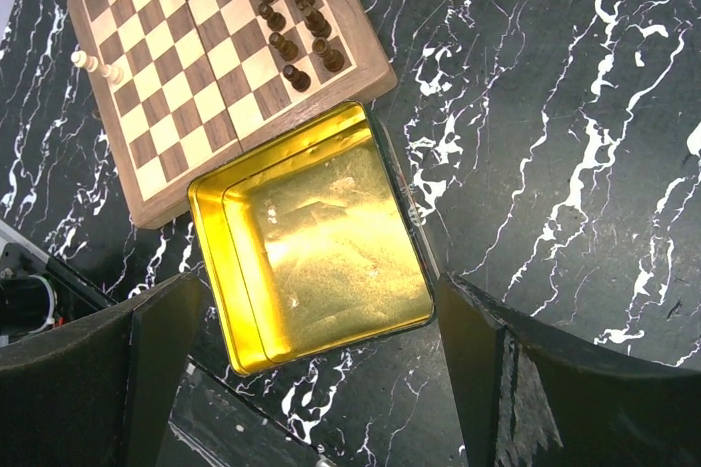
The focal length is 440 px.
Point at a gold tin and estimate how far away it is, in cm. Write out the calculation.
Position in the image: (311, 261)
Edge pixels: (276, 138), (335, 346)
Size in pixels = √((335 - 276)² + (346 - 138)²) = 216 px
Physical size ≈ 17.9 cm
Depth = focal length · physical size / size in pixels = 440 · 17.9 / 216 = 36.5 cm
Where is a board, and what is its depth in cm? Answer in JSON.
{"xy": [203, 99], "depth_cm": 40.2}
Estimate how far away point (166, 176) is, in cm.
41.5
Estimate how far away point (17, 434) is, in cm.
6.5
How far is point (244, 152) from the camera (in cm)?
35.1
